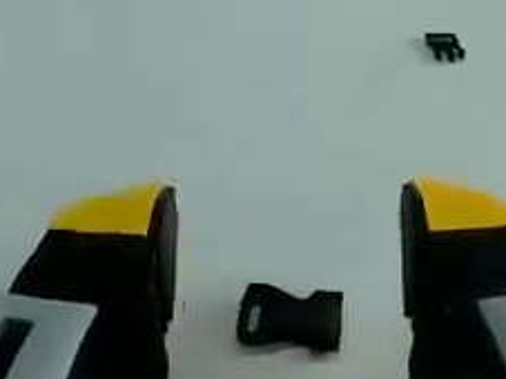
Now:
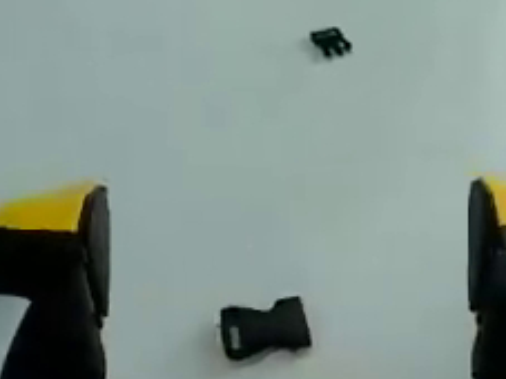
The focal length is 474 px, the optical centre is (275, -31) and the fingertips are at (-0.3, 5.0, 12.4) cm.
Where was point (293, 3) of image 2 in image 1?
[410, 9]
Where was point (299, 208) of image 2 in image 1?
[369, 205]
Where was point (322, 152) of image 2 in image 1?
[406, 156]
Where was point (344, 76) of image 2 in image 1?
[446, 87]
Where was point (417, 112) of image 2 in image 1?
out of view
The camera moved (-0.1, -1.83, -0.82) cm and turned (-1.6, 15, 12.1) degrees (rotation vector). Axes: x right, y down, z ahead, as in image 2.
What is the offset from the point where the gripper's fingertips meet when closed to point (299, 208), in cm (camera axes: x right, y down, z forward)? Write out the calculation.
Match in image 1: (369, 205)
Lens distortion: too large to triangulate
Depth: about 18.1 cm
Right of the camera: about 1.0 cm
Down from the camera: about 10.0 cm
Offset = (right, down, depth) - fingertips = (1.0, 10.0, 18.1) - (-0.3, 5.0, 12.4) = (1.3, 5.0, 5.7) cm
Between the fingers? no
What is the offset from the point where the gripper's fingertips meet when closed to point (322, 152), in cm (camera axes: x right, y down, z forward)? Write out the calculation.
Match in image 1: (406, 156)
Lens distortion: significant, but it mostly cancels in the depth
Without the rotation = (406, 156) rotated by (1.6, -15, -12.1) degrees = (311, 116)
Disparity in y = 116 - 152 = -36 px
Pixels from centre = 116 - (-31) = 147 px
Depth = (focal length * move down - pixels from centre * move ahead) / disparity = (474 * (-1.83) - 147 * (-0.82)) / (-36) = (-867.42 - (-120.54)) / (-36) = -746.88 / (-36) = 20.7 cm
Right of the camera: about 2.2 cm
Down from the camera: about 8.4 cm
Offset = (right, down, depth) - fingertips = (2.2, 8.4, 20.7) - (-0.3, 5.0, 12.4) = (2.5, 3.4, 8.3) cm
Between the fingers? no
